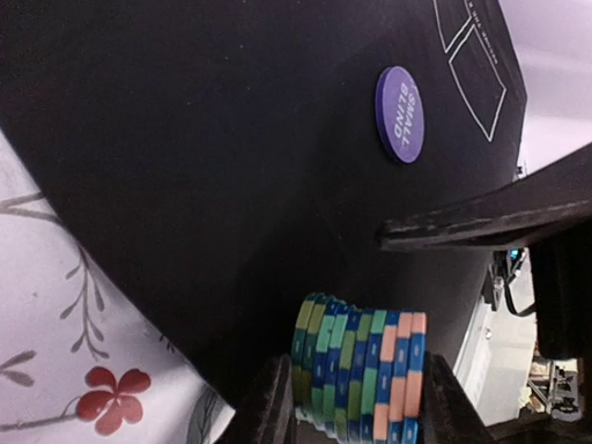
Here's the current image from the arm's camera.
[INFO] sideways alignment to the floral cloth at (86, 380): Left: 55 millimeters.
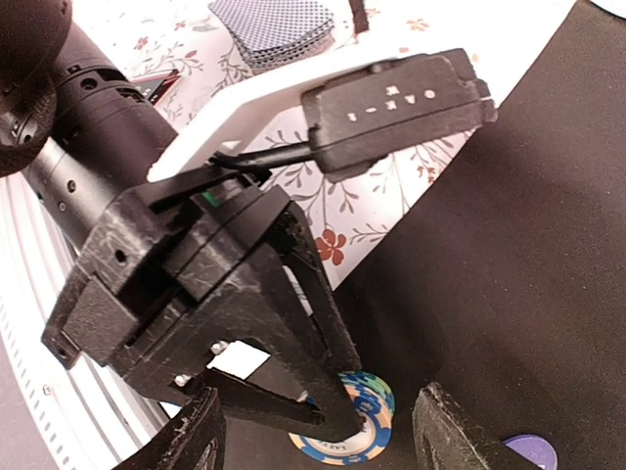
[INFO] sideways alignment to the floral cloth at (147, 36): Left: 166 millimeters.
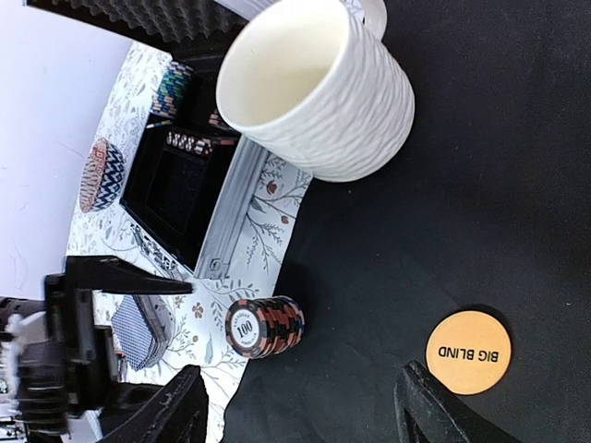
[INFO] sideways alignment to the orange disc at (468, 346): Right: 93 millimeters.
